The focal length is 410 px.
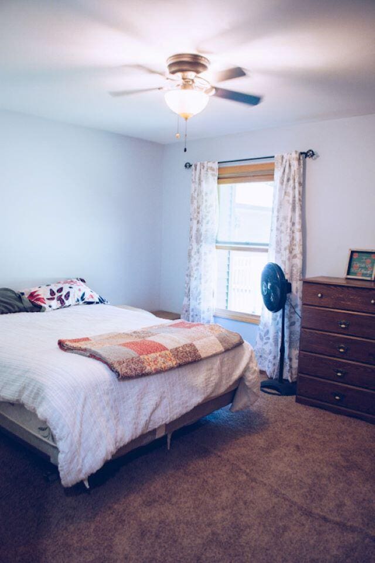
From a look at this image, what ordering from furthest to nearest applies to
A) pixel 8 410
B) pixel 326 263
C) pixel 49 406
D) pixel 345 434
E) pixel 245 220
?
1. pixel 245 220
2. pixel 326 263
3. pixel 345 434
4. pixel 8 410
5. pixel 49 406

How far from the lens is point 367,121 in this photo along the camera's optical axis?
3.39 m

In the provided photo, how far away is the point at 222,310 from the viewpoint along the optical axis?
15.0 ft

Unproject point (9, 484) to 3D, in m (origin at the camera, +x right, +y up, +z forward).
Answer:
(-0.94, -1.07, 2.16)

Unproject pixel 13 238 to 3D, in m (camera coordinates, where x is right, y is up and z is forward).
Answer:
(-1.58, 0.39, 3.71)

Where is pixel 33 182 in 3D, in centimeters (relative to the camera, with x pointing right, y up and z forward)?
(-144, 92, 383)

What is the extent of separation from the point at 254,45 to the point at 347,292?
71.6 inches

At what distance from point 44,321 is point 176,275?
208cm

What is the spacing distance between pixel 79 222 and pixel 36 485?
2.68m

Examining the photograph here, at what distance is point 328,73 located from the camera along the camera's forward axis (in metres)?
2.51

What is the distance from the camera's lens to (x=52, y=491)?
6.99 feet

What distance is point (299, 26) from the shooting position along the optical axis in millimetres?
1950

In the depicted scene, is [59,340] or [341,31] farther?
[59,340]

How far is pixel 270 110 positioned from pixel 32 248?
2453mm

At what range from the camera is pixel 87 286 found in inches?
168

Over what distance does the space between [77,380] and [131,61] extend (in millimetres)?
1857

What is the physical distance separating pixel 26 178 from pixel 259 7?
269 cm

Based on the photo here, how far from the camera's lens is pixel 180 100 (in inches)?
94.3

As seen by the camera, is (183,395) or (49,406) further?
(183,395)

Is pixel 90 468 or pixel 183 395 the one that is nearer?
pixel 90 468

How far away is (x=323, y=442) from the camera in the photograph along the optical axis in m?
2.73

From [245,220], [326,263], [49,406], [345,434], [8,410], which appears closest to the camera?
[49,406]

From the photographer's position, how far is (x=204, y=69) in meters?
2.42
